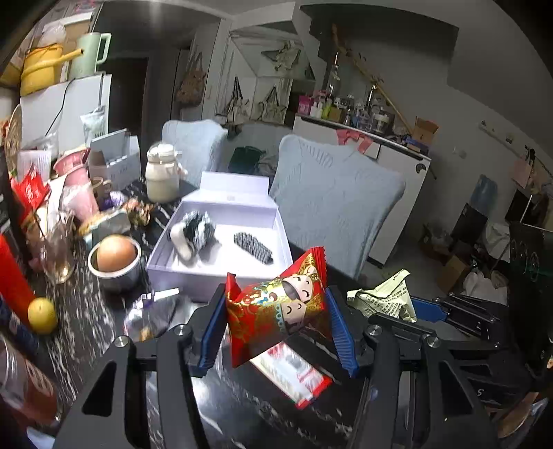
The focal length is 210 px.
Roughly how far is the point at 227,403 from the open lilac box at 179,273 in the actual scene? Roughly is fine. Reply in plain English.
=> Just about 0.18 m.
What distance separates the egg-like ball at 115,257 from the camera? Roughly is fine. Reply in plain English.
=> About 0.25 m from the camera.
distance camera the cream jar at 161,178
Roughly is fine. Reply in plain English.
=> It's roughly 0.48 m from the lens.
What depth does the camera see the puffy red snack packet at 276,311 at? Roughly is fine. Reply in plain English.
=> Close to 0.09 m.
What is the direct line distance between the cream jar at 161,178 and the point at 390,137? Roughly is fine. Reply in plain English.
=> My estimate is 1.53 m.
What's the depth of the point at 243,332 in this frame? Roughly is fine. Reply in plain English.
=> It's roughly 0.09 m from the lens.
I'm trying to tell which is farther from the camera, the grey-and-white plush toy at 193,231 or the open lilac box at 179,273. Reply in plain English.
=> The grey-and-white plush toy is further.
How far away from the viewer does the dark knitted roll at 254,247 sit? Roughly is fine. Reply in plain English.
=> Estimated at 0.41 m.
